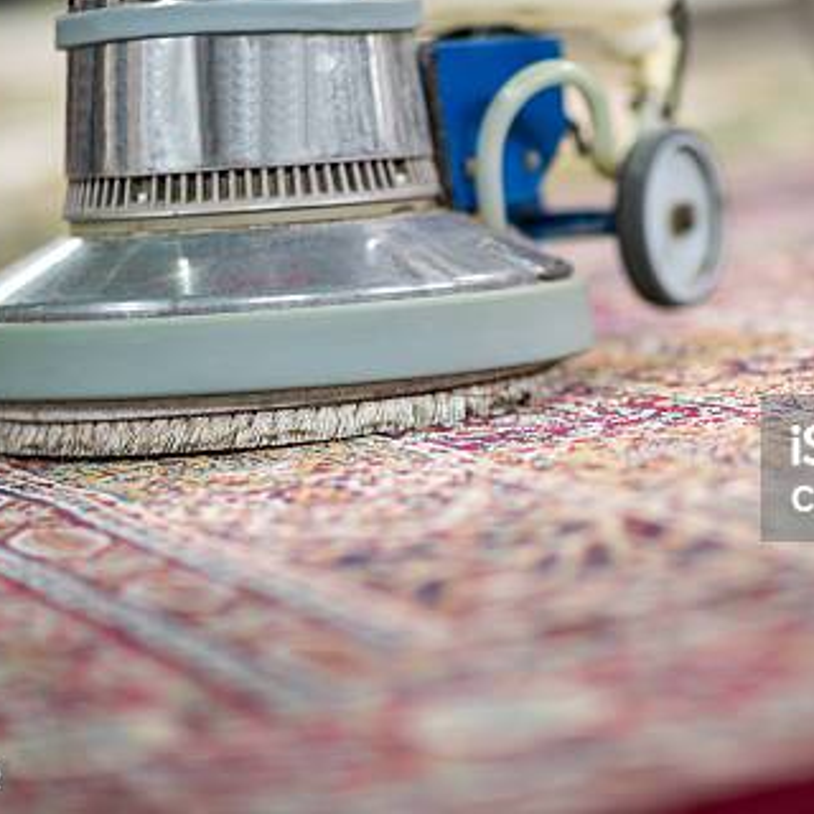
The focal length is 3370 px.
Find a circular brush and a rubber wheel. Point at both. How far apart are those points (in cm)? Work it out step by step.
Circular brush: pixel (250, 237), depth ≈ 231.9 cm
Rubber wheel: pixel (670, 217), depth ≈ 262.2 cm
Offset in the image plane ≈ 29.4 cm
Depth offset = 262.2 − 231.9 = 30.3 cm
Total distance = √(offset in the image plane² + depth offset²) = √(29.4² + 30.3²) = 42.2 cm
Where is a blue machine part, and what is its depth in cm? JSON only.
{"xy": [466, 110], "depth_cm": 253.7}
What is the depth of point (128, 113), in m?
2.324
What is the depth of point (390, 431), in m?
2.329
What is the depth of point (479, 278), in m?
2.349
